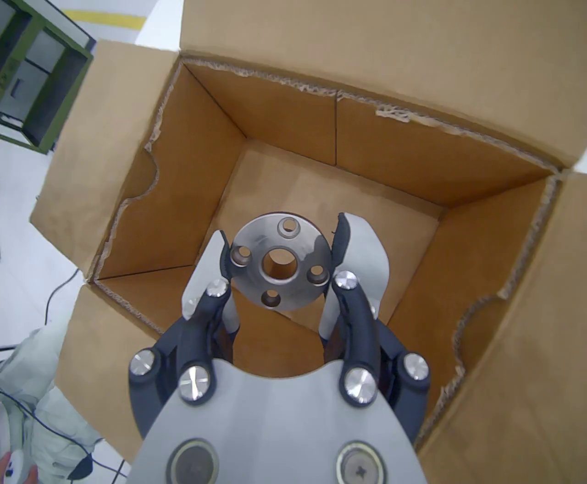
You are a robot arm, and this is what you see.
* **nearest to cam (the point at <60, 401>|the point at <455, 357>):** point at <455, 357>
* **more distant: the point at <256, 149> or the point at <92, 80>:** point at <256, 149>
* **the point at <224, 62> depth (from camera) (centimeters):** 17.7
